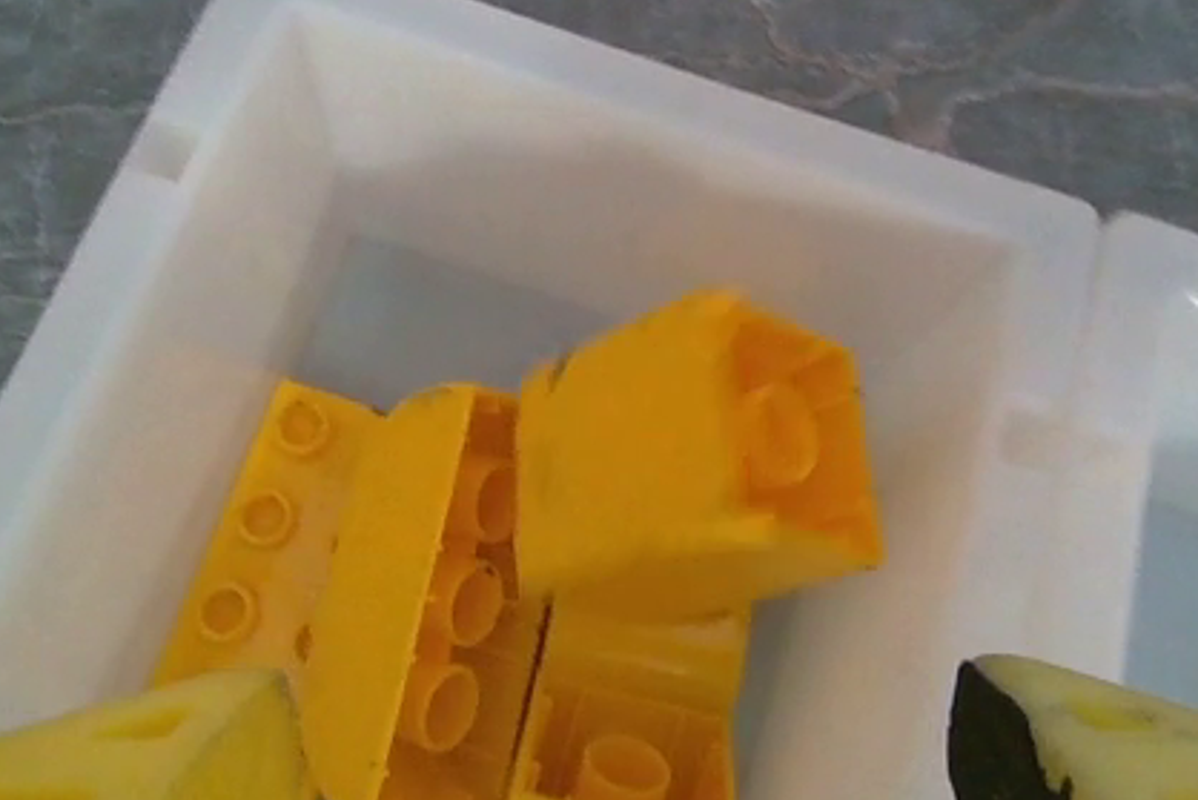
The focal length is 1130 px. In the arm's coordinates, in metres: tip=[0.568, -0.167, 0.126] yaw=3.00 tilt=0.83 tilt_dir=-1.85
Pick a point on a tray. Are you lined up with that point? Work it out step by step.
Tray: pixel (242, 12)
Spot straight below the gripper: (544, 731)
Offset right in the picture: about -0.044 m
Offset up in the picture: about 0.087 m
Picture right, in the arm's axes = (cos(yaw), sin(yaw)) = (cos(3.00), sin(3.00)) = (-0.990, 0.141)
Picture up, in the arm's axes = (-sin(yaw), cos(yaw)) = (-0.141, -0.990)
Move = offset right * picture right + offset up * picture up = -0.044 * (-0.990, 0.141) + 0.087 * (-0.141, -0.990) = (0.031, -0.092) m
New position = tip + move = (0.568, -0.167) + (0.031, -0.092) = (0.599, -0.259) m
Distance to move = sqrt(0.031^2 + (-0.092)^2) = 0.097 m
Lined up (within 0.02 m)? 0.097 >= 0.02, so no
